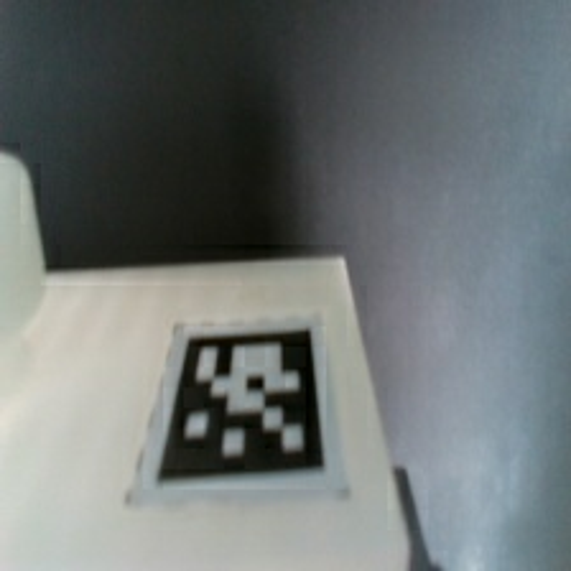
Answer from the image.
Seen from the camera, the spot at column 409, row 447 lies at a depth of 111 millimeters.
The range from the camera to the spot at column 210, row 197 is 95 millimeters.
The 3D distance between the spot at column 429, row 215 and the spot at column 210, row 197 comes to 52 millimeters.
